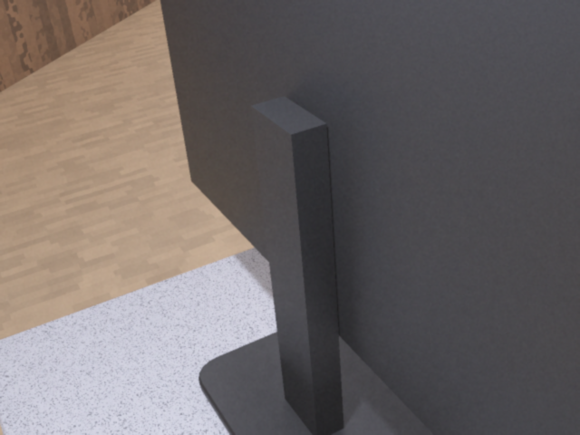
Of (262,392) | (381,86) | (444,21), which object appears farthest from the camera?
(262,392)

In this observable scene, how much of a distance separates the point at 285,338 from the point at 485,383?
0.215 metres

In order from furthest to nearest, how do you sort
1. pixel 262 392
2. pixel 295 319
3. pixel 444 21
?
pixel 262 392 > pixel 295 319 > pixel 444 21

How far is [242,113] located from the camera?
576 mm

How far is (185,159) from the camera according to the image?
9.741 feet

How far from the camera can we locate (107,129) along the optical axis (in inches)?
129.19

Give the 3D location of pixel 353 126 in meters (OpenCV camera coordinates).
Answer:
(0.037, -0.053, 0.425)

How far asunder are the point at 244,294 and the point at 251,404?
0.167 m

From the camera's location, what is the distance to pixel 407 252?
0.417 meters

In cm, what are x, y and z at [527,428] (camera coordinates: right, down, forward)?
(11.9, 10.5, 36.7)

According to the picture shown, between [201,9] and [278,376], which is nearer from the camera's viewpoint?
[201,9]

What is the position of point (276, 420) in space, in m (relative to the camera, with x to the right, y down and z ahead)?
(-0.011, 0.167, 0.607)

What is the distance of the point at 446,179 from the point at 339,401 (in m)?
0.273

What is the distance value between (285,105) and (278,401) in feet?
0.891

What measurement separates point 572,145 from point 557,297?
0.072 meters

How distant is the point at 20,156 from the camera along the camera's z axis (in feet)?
10.215

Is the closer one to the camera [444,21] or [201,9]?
[444,21]

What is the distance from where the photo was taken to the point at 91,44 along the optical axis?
4.332 meters

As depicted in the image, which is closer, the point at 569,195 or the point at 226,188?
the point at 569,195

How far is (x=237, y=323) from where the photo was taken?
0.732 m

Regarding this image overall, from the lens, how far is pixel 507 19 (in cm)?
29.0

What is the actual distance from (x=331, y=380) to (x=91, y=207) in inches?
89.53

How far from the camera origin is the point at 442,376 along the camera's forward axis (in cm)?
42.6
